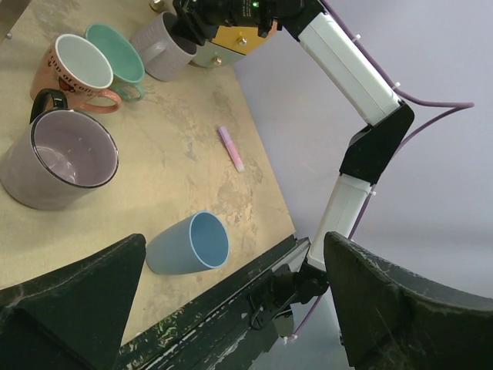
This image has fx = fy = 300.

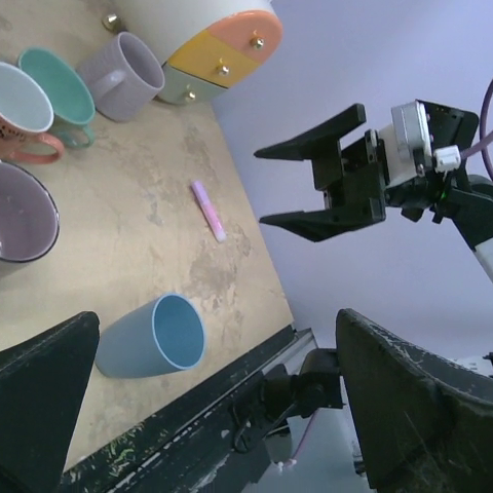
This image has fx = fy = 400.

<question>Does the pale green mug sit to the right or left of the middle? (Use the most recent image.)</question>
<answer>left</answer>
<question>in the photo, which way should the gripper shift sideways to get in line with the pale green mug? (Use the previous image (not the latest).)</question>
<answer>left</answer>
